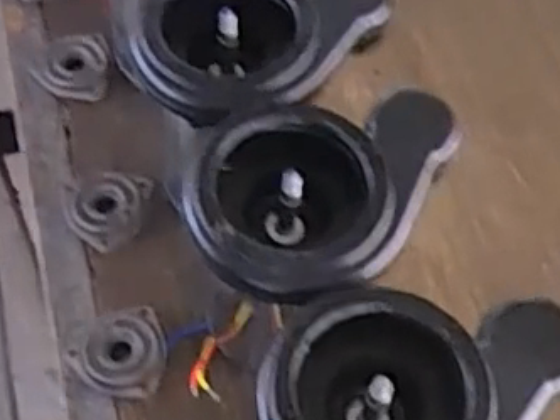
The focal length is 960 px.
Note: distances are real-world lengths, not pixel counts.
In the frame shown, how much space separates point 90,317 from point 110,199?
9.7 centimetres

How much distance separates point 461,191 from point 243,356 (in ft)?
0.739

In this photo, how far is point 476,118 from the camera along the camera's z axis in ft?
2.646

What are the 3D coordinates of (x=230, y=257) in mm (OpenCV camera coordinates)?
(-27, 26, 526)

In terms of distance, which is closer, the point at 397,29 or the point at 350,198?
the point at 350,198

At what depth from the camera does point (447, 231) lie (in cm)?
75.2

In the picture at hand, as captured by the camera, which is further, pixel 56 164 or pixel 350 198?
pixel 56 164

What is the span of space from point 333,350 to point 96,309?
26.3 cm

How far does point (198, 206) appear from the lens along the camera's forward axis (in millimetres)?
529

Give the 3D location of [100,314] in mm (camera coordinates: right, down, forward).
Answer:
(-132, 77, 699)

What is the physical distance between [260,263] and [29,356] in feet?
3.179

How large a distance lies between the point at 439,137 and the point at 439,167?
1.8 cm

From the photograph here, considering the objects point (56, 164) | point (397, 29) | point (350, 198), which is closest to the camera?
point (350, 198)

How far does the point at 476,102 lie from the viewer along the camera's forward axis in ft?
2.681

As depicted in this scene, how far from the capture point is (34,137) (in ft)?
2.554

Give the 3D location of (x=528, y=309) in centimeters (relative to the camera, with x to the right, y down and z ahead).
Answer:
(13.2, 5.3, 51.2)

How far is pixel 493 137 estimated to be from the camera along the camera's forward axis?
0.788 meters

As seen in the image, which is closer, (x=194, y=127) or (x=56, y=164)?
(x=194, y=127)

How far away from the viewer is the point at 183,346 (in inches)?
26.94

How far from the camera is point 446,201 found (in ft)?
2.476

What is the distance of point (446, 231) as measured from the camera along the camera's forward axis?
0.751m

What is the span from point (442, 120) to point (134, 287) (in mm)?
264

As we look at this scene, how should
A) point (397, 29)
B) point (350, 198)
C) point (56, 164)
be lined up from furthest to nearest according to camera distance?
point (397, 29)
point (56, 164)
point (350, 198)
